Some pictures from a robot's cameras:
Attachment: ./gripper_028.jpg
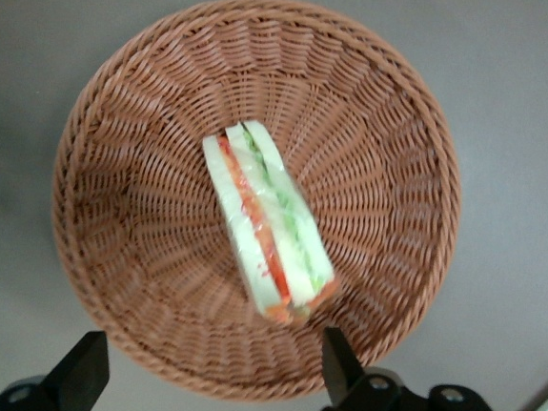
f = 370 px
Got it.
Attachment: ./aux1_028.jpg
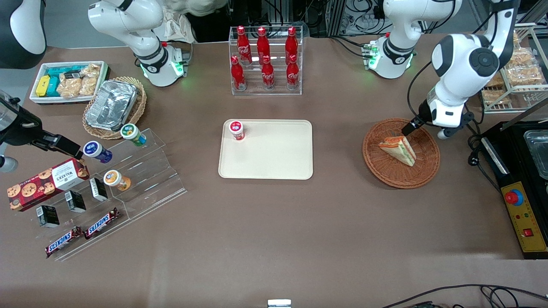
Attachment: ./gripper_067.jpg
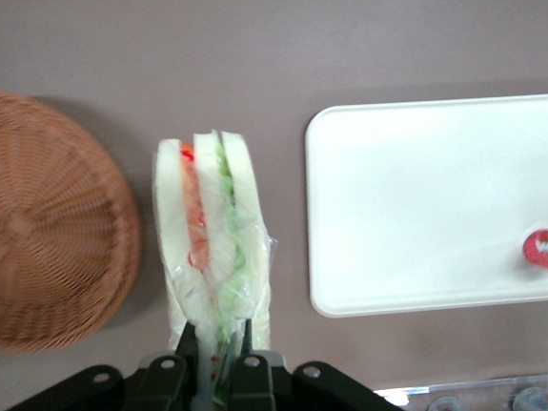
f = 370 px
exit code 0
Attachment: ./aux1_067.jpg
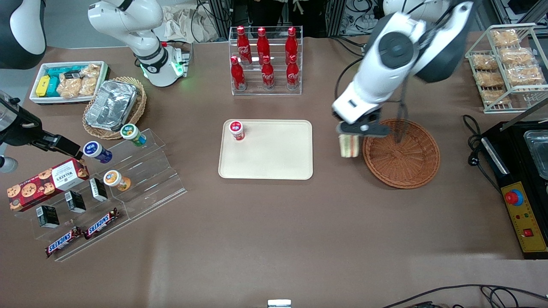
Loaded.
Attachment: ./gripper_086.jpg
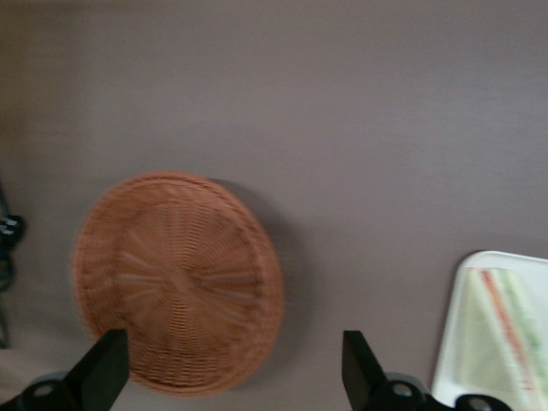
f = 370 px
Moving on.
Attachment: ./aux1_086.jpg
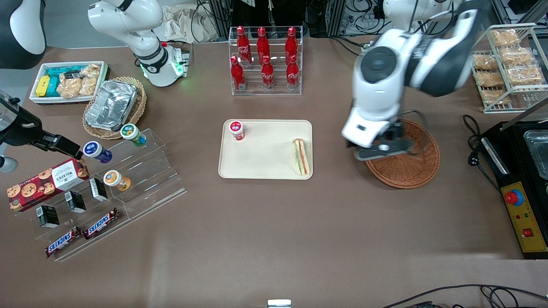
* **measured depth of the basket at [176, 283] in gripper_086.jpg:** 0.505 meters
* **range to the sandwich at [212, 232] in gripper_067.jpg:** 0.162 meters
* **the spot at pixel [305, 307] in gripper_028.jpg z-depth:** 0.195 meters
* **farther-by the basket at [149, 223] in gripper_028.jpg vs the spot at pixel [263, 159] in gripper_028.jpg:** 0.056 meters
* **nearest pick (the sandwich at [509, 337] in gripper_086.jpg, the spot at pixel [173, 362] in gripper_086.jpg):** the sandwich at [509, 337] in gripper_086.jpg
